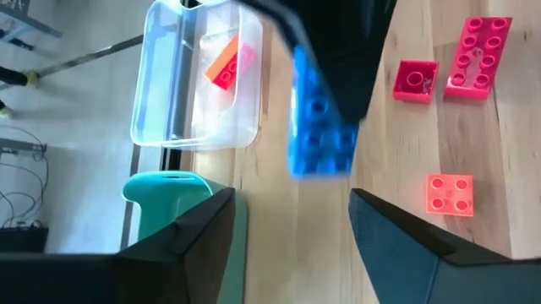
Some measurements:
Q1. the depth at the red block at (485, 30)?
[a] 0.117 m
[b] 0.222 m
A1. [b] 0.222 m

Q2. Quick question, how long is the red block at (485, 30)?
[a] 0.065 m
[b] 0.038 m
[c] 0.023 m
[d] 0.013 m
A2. [a] 0.065 m

